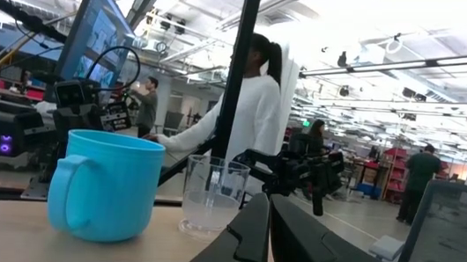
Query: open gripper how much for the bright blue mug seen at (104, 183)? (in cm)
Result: 9.1 cm
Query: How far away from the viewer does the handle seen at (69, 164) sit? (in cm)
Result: 21.8 cm
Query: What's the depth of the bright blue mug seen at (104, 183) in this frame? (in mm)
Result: 245 mm
